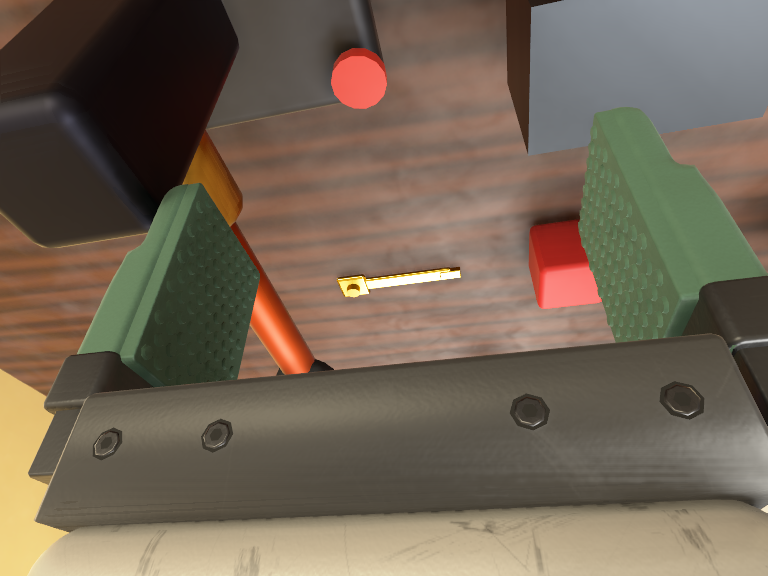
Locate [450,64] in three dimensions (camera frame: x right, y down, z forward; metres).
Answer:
(0.039, -0.130, 0.280)

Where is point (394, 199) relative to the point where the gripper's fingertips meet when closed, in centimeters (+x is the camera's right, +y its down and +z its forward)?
(0.4, -4.4, 23.1)

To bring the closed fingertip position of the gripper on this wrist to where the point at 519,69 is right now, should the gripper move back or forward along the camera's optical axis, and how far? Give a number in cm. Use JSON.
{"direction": "forward", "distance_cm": 7.1}

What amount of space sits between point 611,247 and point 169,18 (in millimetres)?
133

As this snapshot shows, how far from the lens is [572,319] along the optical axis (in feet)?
1.569

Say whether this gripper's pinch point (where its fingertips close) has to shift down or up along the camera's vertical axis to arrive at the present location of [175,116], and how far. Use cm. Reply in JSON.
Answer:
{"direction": "up", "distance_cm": 2.6}

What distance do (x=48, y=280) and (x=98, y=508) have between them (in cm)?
46.0

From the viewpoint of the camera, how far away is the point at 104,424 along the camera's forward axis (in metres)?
0.074

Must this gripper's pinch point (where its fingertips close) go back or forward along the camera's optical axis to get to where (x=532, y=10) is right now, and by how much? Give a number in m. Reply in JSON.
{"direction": "forward", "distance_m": 0.032}

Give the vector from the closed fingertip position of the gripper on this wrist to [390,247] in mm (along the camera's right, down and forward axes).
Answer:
(2, -12, 271)

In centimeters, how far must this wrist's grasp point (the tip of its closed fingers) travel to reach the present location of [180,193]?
5.5

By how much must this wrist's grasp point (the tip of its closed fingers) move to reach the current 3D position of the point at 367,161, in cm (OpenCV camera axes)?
(-1.5, -6.6, 20.4)

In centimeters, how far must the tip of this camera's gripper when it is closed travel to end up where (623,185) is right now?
5.6

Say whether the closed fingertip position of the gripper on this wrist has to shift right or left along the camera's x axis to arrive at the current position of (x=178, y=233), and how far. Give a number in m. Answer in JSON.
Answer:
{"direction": "left", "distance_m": 0.051}

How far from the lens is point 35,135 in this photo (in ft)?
0.329

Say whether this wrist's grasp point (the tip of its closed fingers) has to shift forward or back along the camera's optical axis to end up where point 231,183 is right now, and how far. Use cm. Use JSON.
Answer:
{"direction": "forward", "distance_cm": 4.1}

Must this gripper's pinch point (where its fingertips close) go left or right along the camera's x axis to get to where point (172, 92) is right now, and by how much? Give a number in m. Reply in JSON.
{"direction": "left", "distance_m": 0.062}

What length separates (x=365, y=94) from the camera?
0.229 m

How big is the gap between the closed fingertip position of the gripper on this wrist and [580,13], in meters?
0.099

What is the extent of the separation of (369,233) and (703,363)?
0.336m
